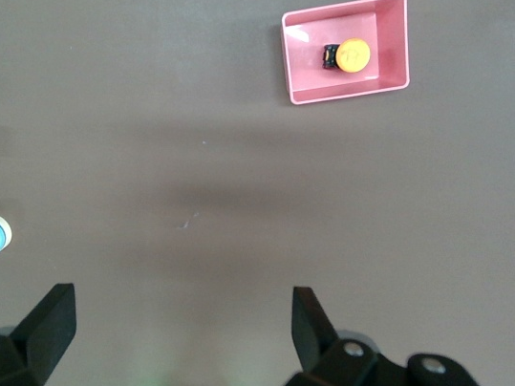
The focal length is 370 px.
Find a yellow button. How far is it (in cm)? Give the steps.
Pixel: (354, 52)
Edges: (336, 55), (370, 55)
Apparent size = 370 - 336 = 34 px
True size ~ 3.9 cm
Depth = focal length * true size / apparent size = 370 * 3.9 / 34 = 42.4 cm
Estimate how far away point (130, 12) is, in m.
0.51
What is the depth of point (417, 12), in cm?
49.1
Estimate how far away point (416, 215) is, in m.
0.56
